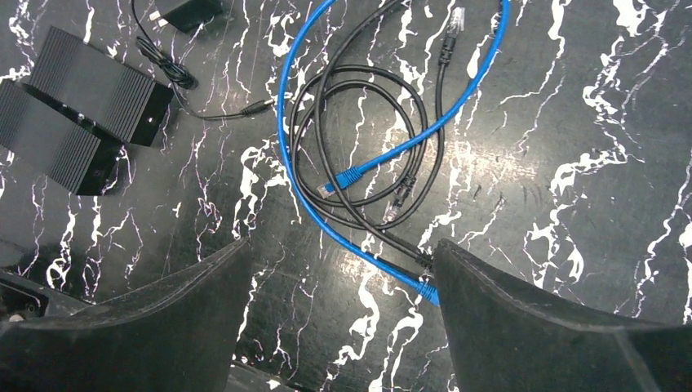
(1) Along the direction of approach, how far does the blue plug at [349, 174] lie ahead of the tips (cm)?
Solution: 14.4 cm
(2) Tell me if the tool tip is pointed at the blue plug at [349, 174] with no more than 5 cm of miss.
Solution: Nope
